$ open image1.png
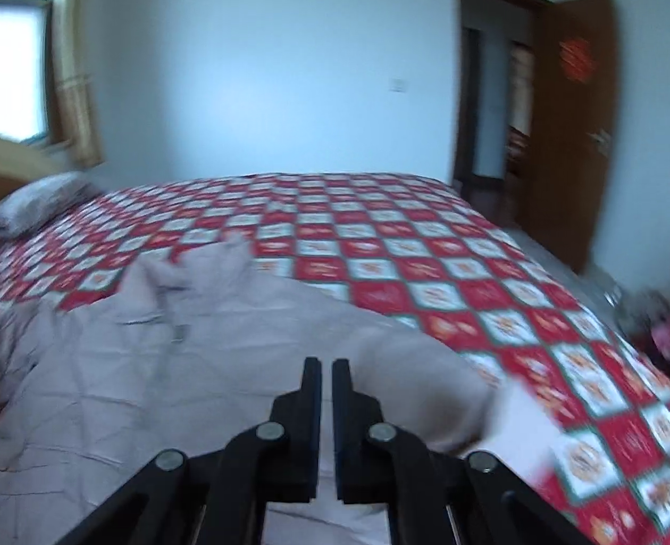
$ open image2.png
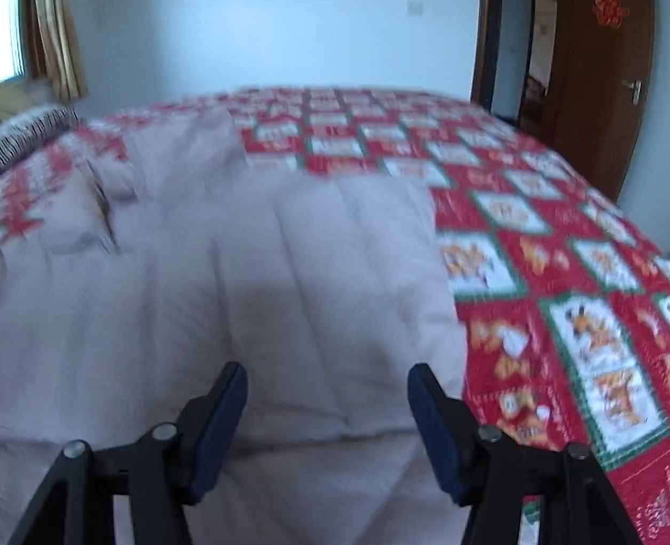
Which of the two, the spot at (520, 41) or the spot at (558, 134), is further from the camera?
spot at (520, 41)
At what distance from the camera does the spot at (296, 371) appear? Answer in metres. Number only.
0.14
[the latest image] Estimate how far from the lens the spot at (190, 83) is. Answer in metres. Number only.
1.63
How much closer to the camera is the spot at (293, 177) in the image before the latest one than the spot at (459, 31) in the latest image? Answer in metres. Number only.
0.26
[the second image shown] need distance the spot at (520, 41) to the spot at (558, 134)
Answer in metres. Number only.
1.87
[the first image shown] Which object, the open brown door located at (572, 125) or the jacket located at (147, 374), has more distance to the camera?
open brown door
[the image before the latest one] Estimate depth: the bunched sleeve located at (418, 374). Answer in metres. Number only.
0.29
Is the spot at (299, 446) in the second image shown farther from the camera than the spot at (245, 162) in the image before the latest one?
no
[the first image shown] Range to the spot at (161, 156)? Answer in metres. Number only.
1.95
